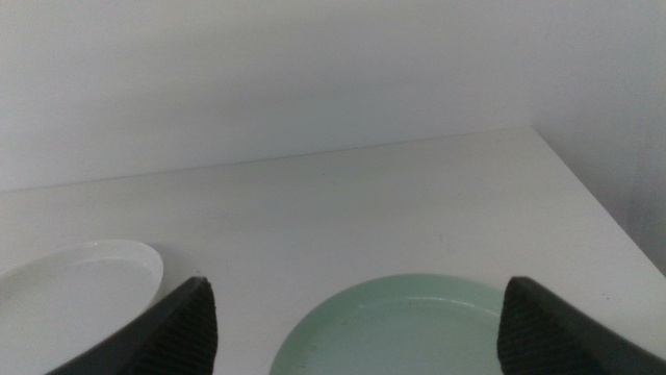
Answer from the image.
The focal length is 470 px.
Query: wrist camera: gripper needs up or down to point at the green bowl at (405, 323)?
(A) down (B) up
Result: A
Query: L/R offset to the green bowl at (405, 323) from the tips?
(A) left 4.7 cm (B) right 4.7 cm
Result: B
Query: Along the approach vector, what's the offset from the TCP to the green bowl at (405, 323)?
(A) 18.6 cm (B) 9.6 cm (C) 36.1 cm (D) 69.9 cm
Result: A
